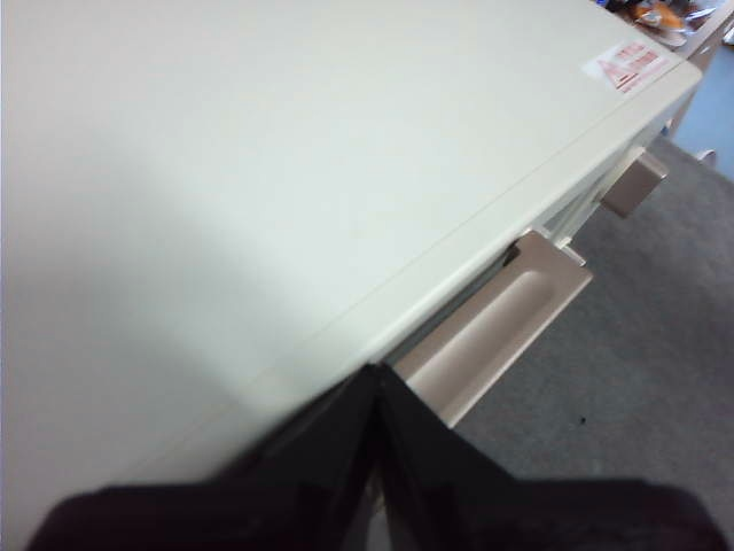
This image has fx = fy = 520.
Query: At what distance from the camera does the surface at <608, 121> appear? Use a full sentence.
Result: Looking through the camera, the surface at <608, 121> is about 20.4 cm away.
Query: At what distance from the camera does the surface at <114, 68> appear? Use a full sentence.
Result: Looking through the camera, the surface at <114, 68> is about 16.7 cm away.
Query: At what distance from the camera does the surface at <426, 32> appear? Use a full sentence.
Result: Looking through the camera, the surface at <426, 32> is about 21.2 cm away.
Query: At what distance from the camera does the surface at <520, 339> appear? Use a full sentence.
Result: Looking through the camera, the surface at <520, 339> is about 16.0 cm away.
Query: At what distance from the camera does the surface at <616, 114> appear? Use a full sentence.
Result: Looking through the camera, the surface at <616, 114> is about 20.7 cm away.
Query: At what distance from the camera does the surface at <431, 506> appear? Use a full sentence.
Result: Looking through the camera, the surface at <431, 506> is about 6.6 cm away.
